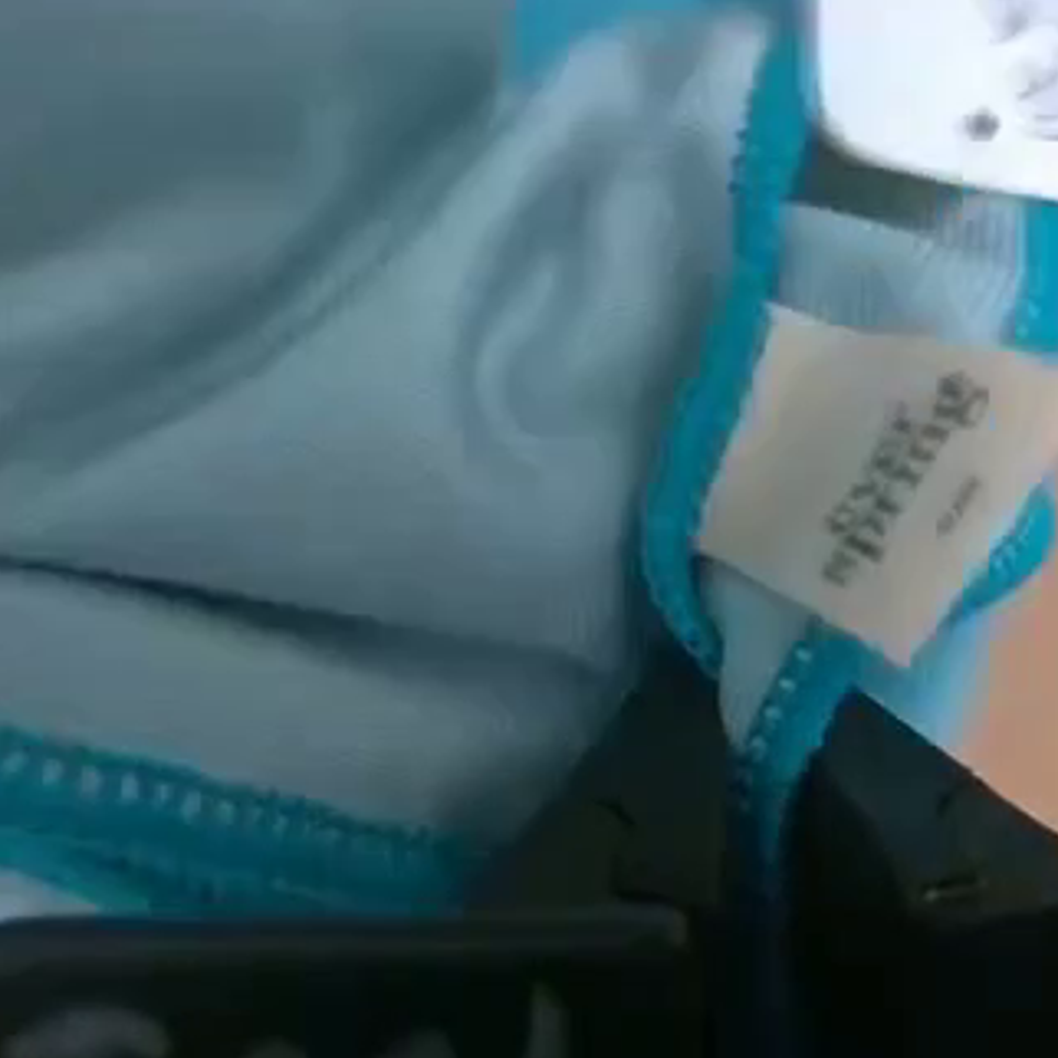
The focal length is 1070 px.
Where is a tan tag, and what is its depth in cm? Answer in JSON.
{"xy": [901, 497], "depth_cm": 9.1}
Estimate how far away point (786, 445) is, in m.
0.10
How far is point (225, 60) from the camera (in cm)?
10.9
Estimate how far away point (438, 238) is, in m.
0.11
